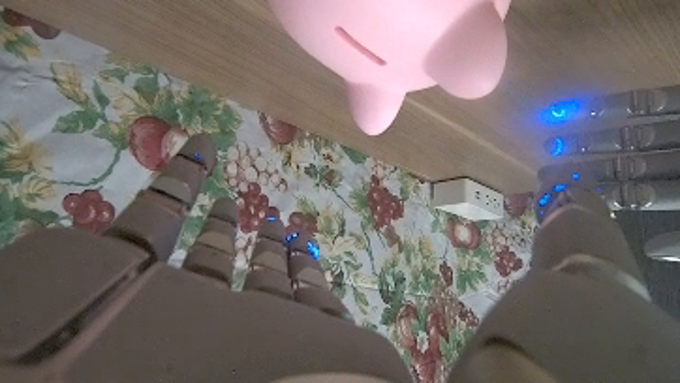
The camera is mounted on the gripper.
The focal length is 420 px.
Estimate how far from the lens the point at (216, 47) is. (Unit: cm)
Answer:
41.5 centimeters
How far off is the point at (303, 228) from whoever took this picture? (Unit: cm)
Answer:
56.1 centimeters
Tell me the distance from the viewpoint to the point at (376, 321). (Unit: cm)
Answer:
62.0 centimeters
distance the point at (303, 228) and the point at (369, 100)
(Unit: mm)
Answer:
346 millimeters
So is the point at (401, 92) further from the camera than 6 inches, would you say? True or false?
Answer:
true
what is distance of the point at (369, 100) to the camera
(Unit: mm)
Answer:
234 millimeters
